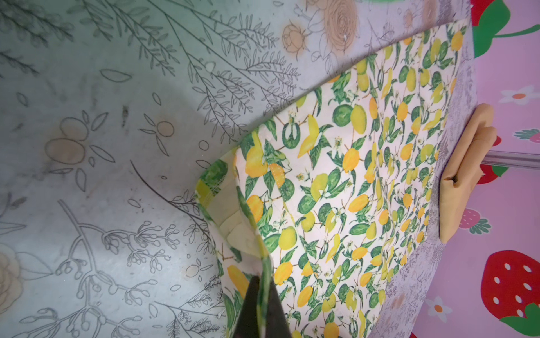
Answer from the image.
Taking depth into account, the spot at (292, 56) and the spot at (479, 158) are 50.0 centimeters apart.
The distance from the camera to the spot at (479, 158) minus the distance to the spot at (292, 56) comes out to 25.4 centimeters.
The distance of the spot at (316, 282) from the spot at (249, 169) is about 14.4 centimeters.
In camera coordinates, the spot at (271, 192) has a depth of 14.3 centimeters.
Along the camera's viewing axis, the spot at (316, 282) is 19.8 centimeters out.
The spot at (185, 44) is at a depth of 10.0 centimeters.
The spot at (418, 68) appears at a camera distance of 23.7 centimeters.
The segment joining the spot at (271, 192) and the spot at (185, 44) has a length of 10.1 centimeters.
